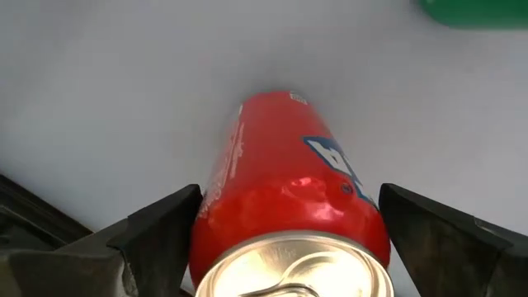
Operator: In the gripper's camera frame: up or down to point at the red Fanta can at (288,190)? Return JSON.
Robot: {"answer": "up"}
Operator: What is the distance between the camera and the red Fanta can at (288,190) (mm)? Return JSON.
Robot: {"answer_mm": 73}
